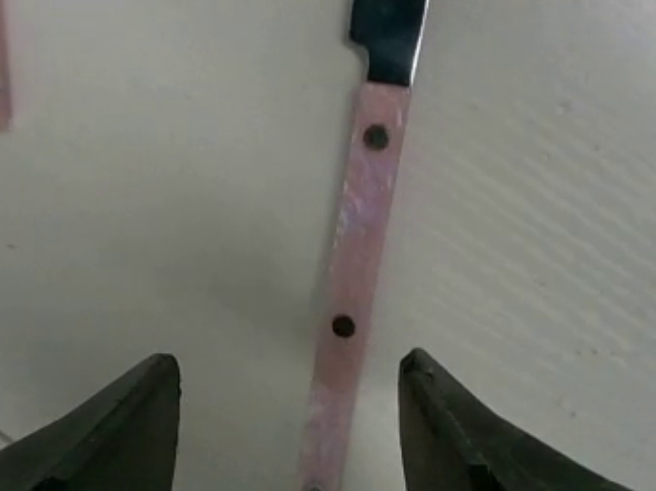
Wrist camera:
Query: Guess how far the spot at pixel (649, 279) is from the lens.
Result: 173mm
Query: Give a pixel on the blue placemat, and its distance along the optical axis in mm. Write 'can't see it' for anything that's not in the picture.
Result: can't see it
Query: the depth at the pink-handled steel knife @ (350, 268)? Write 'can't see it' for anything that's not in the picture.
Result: 181mm
